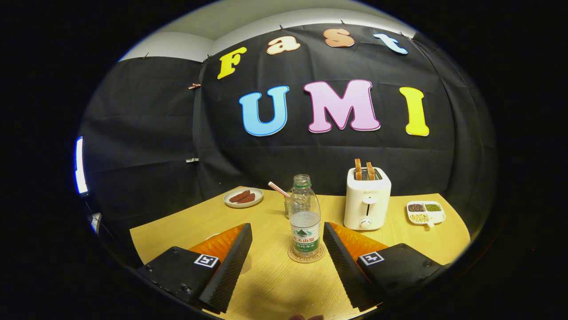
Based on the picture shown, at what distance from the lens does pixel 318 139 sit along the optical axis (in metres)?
0.652

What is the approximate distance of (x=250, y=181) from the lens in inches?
34.94

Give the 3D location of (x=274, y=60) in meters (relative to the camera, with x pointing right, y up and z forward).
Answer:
(-0.081, 0.726, 0.652)

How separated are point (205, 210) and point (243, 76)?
3.007 ft

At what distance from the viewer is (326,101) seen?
600 millimetres

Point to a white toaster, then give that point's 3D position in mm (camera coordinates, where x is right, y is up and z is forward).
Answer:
[367, 203], at (180, -98, 283)

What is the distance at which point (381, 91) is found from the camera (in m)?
0.490

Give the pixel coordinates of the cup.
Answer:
(287, 208)

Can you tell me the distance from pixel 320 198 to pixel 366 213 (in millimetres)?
323

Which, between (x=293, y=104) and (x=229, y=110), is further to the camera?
(x=229, y=110)

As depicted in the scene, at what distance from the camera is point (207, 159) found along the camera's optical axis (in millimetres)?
973

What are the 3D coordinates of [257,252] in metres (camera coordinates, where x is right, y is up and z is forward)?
(-0.073, -0.239, 0.287)

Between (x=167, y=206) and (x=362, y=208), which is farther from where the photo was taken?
(x=167, y=206)

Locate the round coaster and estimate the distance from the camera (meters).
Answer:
(305, 257), 0.244 meters

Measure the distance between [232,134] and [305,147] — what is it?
1.564 feet

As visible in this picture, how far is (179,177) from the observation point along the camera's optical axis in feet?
2.763

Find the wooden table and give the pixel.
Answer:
(275, 284)

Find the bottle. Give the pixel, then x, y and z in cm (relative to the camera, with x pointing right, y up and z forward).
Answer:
(305, 218), at (2.9, -9.8, 22.3)

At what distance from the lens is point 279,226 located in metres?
0.400

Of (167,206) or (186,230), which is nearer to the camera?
(186,230)

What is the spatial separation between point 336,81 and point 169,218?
41.91 inches

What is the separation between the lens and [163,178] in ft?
2.378

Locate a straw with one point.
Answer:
(278,189)
